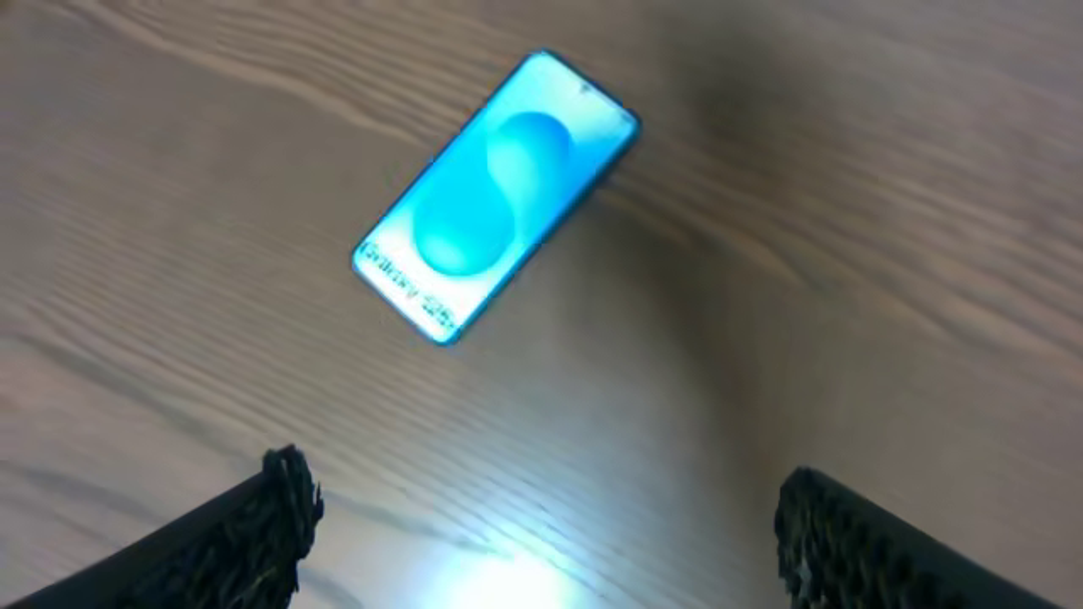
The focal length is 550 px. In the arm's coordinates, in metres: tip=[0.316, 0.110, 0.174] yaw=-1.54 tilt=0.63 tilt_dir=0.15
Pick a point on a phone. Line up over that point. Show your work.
Phone: pixel (498, 193)
Spot straight below the gripper: (573, 432)
Gap right in the picture ≈ -0.040 m
Gap up in the picture ≈ 0.123 m
Picture right, in the arm's axes = (cos(yaw), sin(yaw)) = (cos(-1.54), sin(-1.54)) = (0.031, -1.000)
Picture up, in the arm's axes = (-sin(yaw), cos(yaw)) = (1.000, 0.031)
Move = gap right × picture right + gap up × picture up = -0.040 × (0.031, -1.000) + 0.123 × (1.000, 0.031) = (0.122, 0.044) m
Goal = tip + move = (0.316, 0.110) + (0.122, 0.044) = (0.438, 0.154) m
Length of the move = √(0.122² + 0.044²) = 0.130 m
Already lined up (within 0.02 m)? 0.130 ≥ 0.02, so no
